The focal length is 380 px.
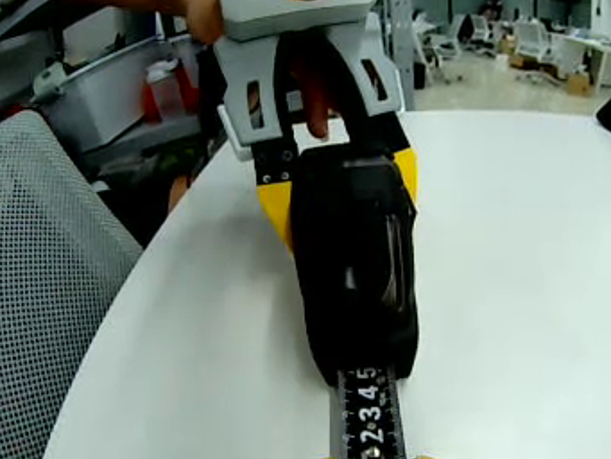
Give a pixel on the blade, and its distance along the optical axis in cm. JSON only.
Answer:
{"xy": [371, 434], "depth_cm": 11.3}

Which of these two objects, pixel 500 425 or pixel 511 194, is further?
pixel 511 194

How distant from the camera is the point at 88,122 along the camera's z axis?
102.8 centimetres

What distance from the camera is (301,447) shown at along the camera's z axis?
0.421 feet

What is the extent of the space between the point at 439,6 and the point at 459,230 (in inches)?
227.16

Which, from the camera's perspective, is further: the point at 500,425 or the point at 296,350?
the point at 296,350

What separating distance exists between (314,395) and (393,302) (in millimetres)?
53

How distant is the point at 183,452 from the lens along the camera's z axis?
133 millimetres

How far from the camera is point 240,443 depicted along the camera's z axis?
0.437ft

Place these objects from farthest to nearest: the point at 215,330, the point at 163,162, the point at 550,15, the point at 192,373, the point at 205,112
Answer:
1. the point at 550,15
2. the point at 163,162
3. the point at 205,112
4. the point at 215,330
5. the point at 192,373

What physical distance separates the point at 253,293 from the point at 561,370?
0.531 ft

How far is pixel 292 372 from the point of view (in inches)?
6.26

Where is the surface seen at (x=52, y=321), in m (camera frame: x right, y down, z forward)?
(-0.183, 0.057, 0.221)

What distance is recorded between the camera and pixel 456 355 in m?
0.15

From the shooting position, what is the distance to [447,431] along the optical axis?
121mm

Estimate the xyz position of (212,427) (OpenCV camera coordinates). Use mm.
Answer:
(-42, 81, 142)

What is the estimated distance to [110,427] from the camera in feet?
0.48

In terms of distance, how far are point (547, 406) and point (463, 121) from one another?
1.184ft
